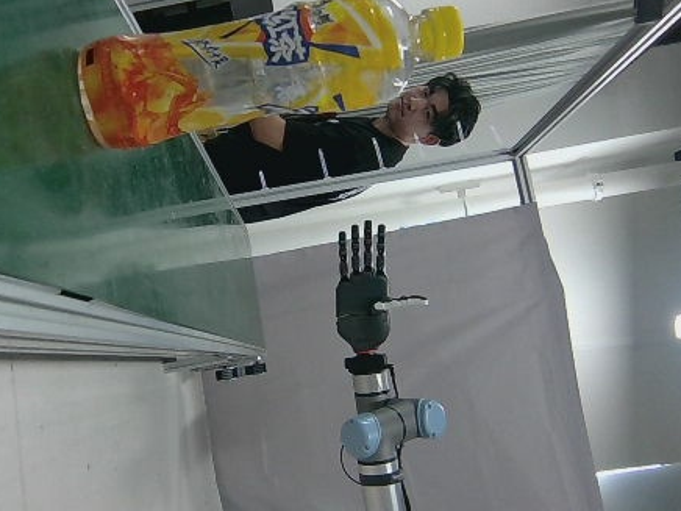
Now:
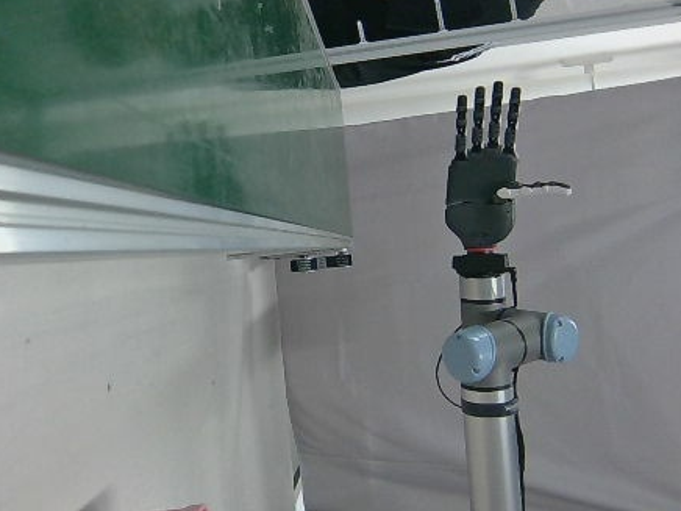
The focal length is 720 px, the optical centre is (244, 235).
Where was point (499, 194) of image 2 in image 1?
[375, 307]
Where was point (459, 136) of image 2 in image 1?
[342, 263]
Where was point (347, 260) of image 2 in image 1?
[262, 368]
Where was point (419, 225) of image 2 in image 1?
[321, 336]
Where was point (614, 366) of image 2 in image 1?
[488, 444]
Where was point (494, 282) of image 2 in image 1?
[378, 377]
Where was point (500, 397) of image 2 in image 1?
[388, 469]
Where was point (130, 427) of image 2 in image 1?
[102, 499]
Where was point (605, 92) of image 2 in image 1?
[455, 222]
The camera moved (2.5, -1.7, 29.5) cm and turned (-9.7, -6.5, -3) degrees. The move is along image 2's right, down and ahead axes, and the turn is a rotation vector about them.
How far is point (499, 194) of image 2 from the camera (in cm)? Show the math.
In image 1: (375, 307)
Lens distortion: small
Corrected for the turn = (375, 307) rotated by (9.7, 6.5, 3) degrees = (460, 194)
Shift in x = 460 - 499 = -39 px
Pixels from centre = 460 - 244 = 216 px
Depth = (focal length * move right - pixels from centre * move ahead) / shift = (720 * 2.5 - 216 * 29.5) / (-39) = (1800 - 6372) / (-39) = -4572 / (-39) = 117.2 cm
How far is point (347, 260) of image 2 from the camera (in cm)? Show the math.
In image 1: (262, 368)
Lens distortion: small
Corrected for the turn = (262, 368) rotated by (9.7, 6.5, 3) degrees = (340, 248)
Shift in y = 248 - 260 = -12 px
Pixels from centre = 248 - 235 = 13 px
Depth = (focal length * move down - pixels from centre * move ahead) / shift = (720 * (-1.7) - 13 * 29.5) / (-12) = (-1224 - 383.5) / (-12) = -1607.5 / (-12) = 134.0 cm
